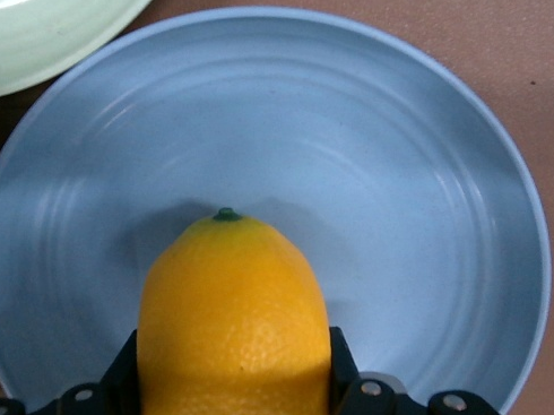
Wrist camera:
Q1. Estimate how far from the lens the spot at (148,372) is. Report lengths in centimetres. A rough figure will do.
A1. 12 cm

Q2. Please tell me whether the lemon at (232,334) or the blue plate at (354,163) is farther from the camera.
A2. the blue plate

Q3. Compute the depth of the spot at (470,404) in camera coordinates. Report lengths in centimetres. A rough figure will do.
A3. 11 cm

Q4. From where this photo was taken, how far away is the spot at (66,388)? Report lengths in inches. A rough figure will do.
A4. 7 in

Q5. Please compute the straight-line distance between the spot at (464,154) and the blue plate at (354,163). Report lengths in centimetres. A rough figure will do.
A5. 4 cm

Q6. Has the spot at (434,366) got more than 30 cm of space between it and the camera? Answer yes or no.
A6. no

